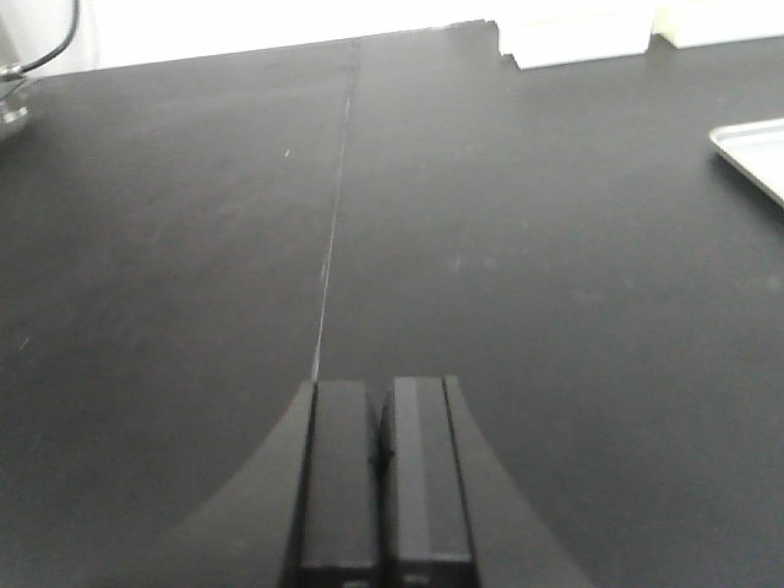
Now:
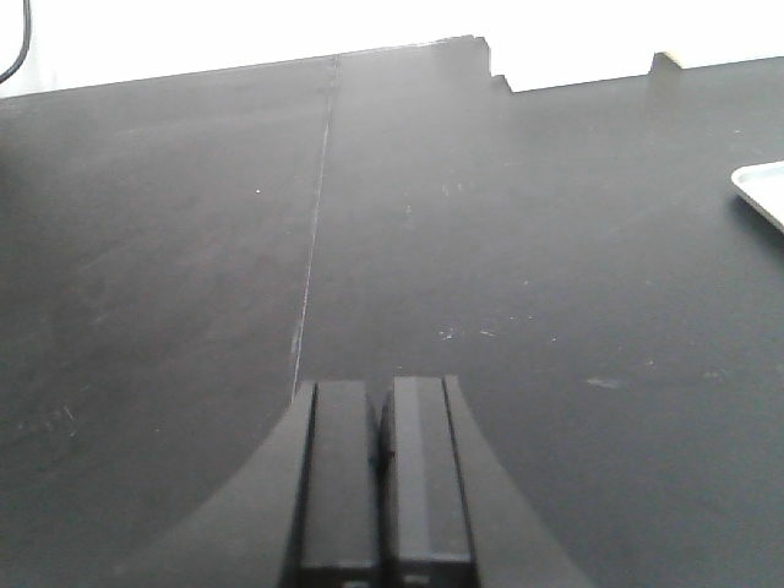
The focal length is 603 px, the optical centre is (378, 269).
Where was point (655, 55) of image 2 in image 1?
[653, 36]
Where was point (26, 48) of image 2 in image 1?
[73, 28]
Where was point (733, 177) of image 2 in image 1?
[712, 135]
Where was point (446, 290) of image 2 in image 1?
[453, 229]
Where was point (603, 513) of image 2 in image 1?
[576, 387]
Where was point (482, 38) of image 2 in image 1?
[492, 22]
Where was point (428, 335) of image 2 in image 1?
[436, 262]
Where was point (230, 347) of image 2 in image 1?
[267, 272]
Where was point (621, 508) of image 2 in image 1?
[591, 383]
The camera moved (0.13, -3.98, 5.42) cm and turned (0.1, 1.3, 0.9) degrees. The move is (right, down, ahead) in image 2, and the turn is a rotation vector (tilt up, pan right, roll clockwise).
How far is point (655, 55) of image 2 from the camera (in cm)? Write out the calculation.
In image 1: (653, 36)
Lens distortion: small
With the camera's turn undone = (653, 36) rotated by (-0.1, -1.3, -0.9) degrees = (633, 35)
Disparity in x = 633 - 655 = -22 px
Pixels from centre = 633 - 378 = 255 px
Depth = (focal length * move right - pixels from centre * move ahead) / disparity = (603 * 0.13 - 255 * 5.42) / (-22) = (78.39 - 1382.1) / (-22) = -1303.71 / (-22) = 59.3 cm
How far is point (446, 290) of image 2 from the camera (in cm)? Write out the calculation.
In image 1: (453, 229)
Lens distortion: small
With the camera's turn undone = (453, 229) rotated by (-0.1, -1.3, -0.9) degrees = (439, 229)
Disparity in y = 229 - 290 = -61 px
Pixels from centre = 229 - 269 = -40 px
Depth = (focal length * move down - pixels from centre * move ahead) / disparity = (603 * (-3.98) - (-40) * 5.42) / (-61) = (-2399.94 - (-216.8)) / (-61) = -2183.14 / (-61) = 35.8 cm
